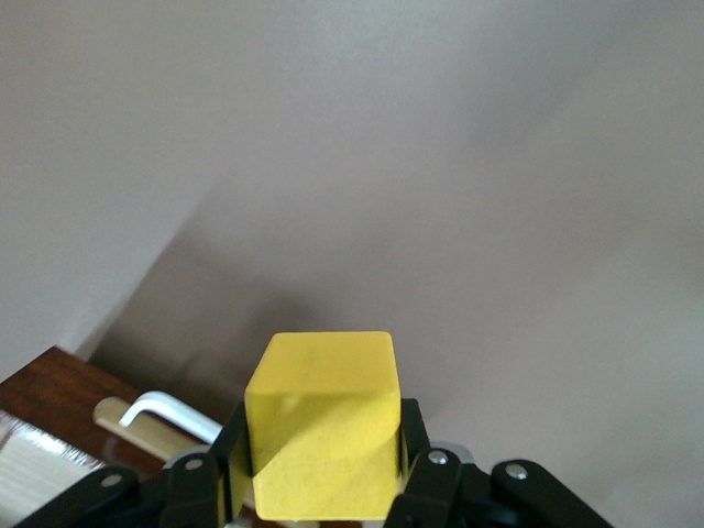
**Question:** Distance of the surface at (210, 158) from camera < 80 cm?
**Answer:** yes

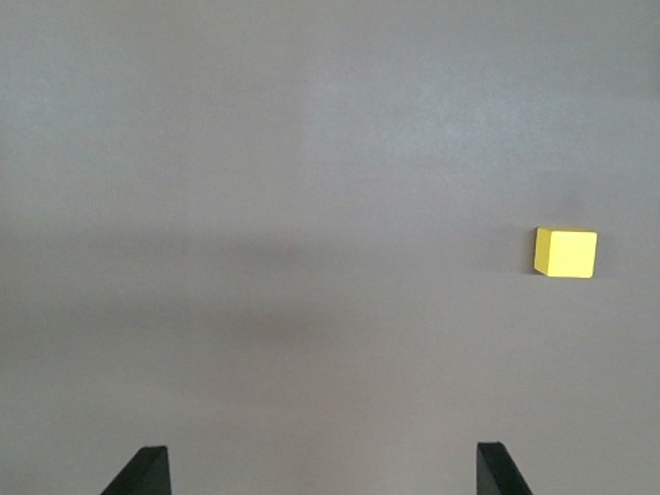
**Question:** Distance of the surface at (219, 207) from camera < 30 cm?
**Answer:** no

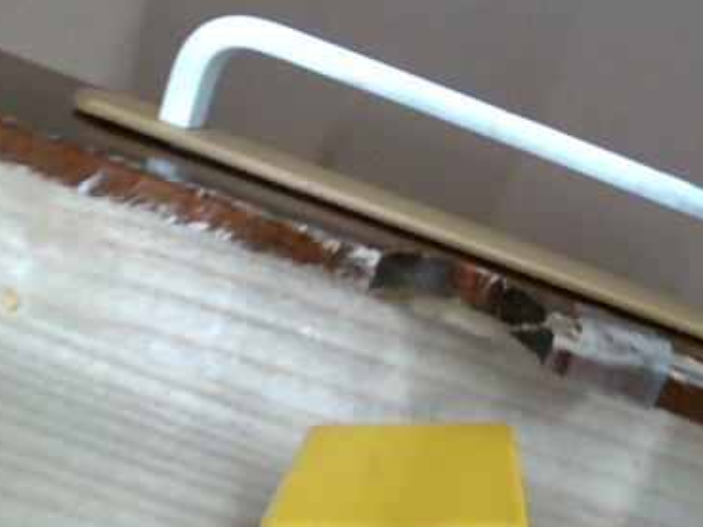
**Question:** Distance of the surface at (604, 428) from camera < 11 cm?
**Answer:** no

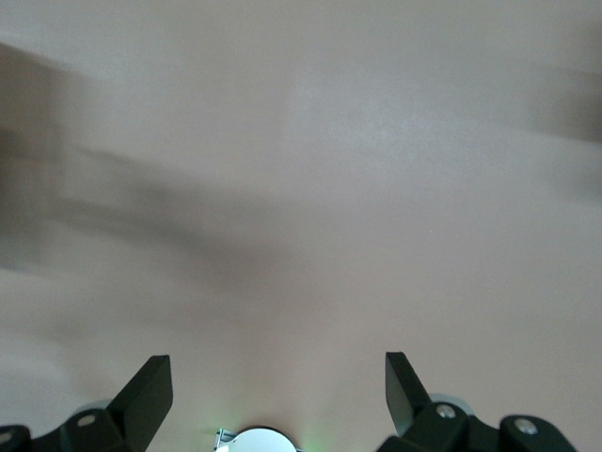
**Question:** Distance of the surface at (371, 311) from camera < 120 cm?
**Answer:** yes

